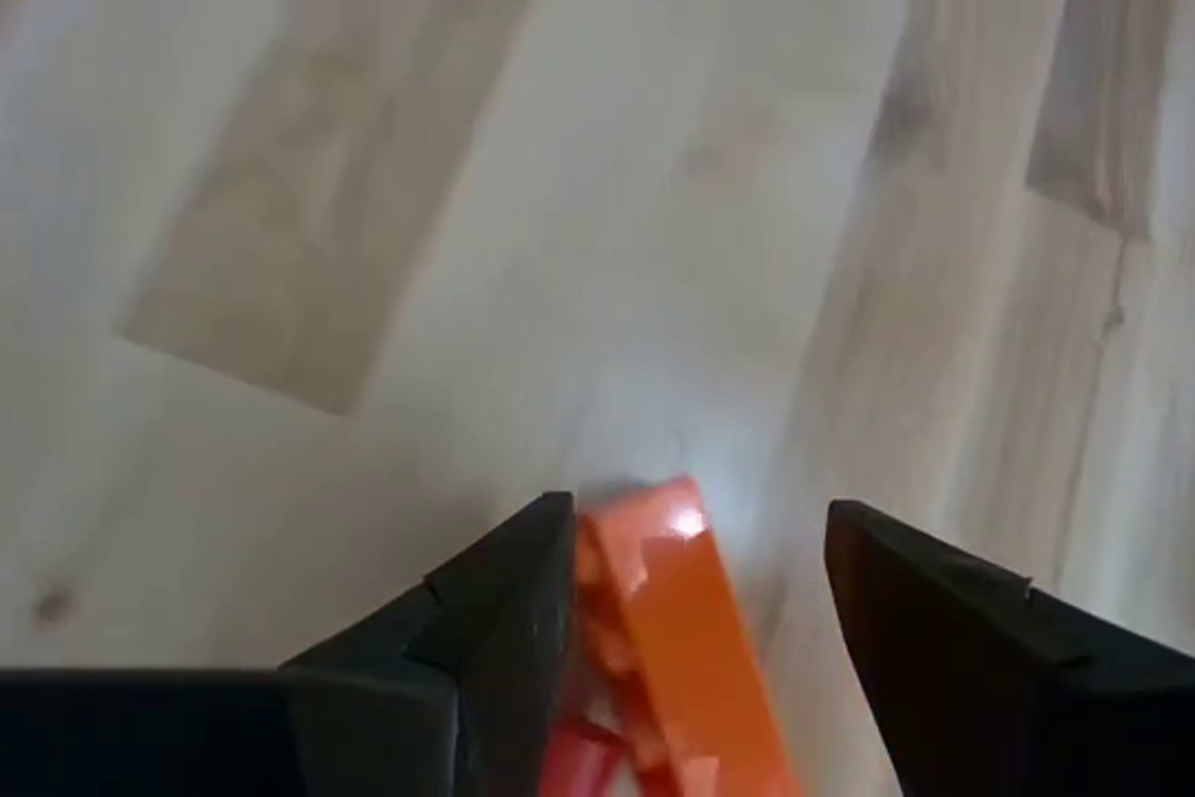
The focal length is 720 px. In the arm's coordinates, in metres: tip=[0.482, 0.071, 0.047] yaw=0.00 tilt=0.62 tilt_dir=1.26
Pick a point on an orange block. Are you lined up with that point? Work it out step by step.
Orange block: at (673, 645)
Spot straight below the gripper: (684, 528)
Offset right in the image ≈ -0.002 m
Offset up in the image ≈ -0.019 m
Image right, in the arm's axes = (cos(yaw), sin(yaw)) = (cos(0.00), sin(0.00)) = (1.000, 0.000)
Image up, in the arm's axes = (-sin(yaw), cos(yaw)) = (0.000, 1.000)
Move = offset right × image right + offset up × image up = -0.002 × (1.000, 0.000) + (-0.019) × (0.000, 1.000) = (-0.002, -0.019) m
New position = tip + move = (0.482, 0.071) + (-0.002, -0.019) = (0.480, 0.052) m
Distance to move = √((-0.002)² + (-0.019)²) = 0.019 m
Lined up (within 0.02 m)? 0.019 < 0.02, so yes
